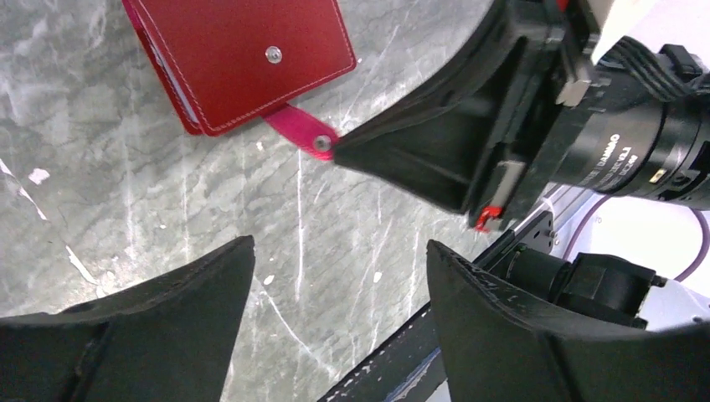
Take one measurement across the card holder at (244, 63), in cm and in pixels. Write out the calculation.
Physical size ≈ 11.1 cm
Edges: (154, 67), (353, 67)
Size in pixels = 353 − 154 = 199 px
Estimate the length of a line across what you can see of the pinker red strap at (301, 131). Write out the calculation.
Physical size ≈ 2.0 cm
Edges: (294, 144), (311, 115)
Size in pixels = √((311 − 294)² + (144 − 115)²) = 34 px
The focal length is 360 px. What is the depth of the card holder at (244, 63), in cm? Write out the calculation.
Depth = focal length × physical size ÷ size in pixels = 360 × 11.1 ÷ 199 = 20.1 cm
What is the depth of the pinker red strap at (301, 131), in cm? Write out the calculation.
Depth = focal length × physical size ÷ size in pixels = 360 × 2.0 ÷ 34 = 21.2 cm
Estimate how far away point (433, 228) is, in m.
0.360
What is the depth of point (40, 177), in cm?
17.0
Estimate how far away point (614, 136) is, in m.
0.138
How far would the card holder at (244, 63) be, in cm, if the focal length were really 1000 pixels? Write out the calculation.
Depth = focal length × physical size ÷ size in pixels = 1000 × 11.1 ÷ 199 = 55.8 cm
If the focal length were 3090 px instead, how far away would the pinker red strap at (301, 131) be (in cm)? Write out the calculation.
Depth = focal length × physical size ÷ size in pixels = 3090 × 2.0 ÷ 34 = 181.8 cm
